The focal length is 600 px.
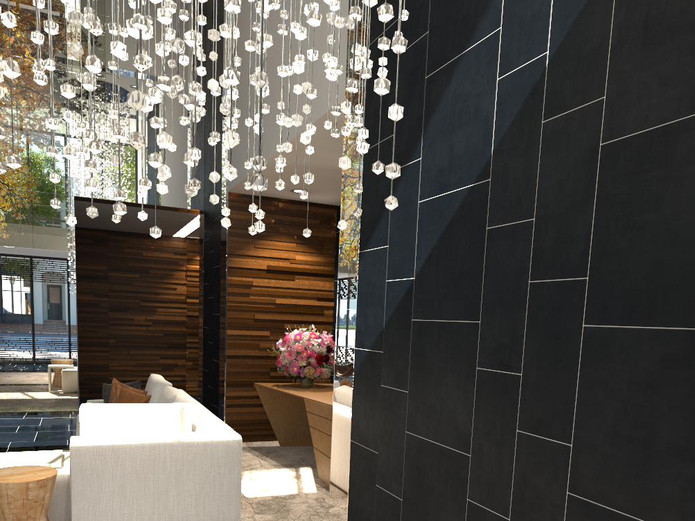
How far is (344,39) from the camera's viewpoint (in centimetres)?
403

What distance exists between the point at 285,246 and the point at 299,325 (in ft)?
3.00

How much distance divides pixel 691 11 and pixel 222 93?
6.07 meters

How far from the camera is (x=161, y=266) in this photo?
1065 cm

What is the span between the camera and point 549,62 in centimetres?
227

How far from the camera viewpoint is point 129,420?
3702mm

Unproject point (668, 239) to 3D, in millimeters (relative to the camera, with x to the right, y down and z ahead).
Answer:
(885, -55, 1707)

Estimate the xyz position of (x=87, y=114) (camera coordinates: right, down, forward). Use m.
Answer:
(-3.07, -1.66, 7.67)

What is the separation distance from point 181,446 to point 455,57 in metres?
2.61

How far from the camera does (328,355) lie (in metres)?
6.33

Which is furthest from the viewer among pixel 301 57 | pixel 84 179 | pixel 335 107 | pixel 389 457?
pixel 84 179

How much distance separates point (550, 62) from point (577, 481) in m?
1.43

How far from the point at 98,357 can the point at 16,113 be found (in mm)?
4782

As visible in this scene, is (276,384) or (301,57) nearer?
(301,57)

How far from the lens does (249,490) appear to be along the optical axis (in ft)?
15.5

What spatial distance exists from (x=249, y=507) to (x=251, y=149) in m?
3.33

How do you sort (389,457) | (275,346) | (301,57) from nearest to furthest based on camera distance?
1. (301,57)
2. (389,457)
3. (275,346)

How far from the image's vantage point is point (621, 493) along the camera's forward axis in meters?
1.69

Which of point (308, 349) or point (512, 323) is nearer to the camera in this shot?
point (512, 323)

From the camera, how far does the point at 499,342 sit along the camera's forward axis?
2313mm

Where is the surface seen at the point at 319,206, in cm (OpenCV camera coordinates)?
(-32, -59, 727)

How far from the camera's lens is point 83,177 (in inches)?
298

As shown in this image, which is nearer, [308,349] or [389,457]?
[389,457]
